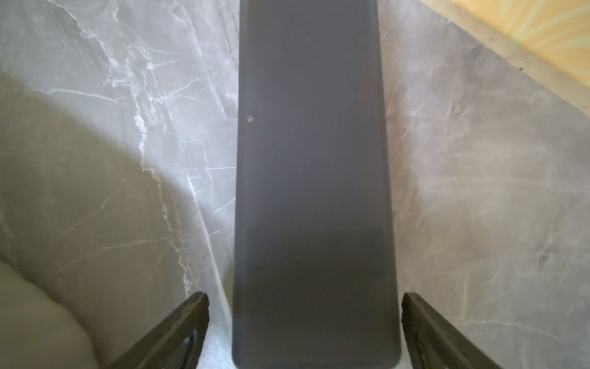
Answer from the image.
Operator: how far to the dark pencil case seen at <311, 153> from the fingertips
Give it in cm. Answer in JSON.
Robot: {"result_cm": 6.6}
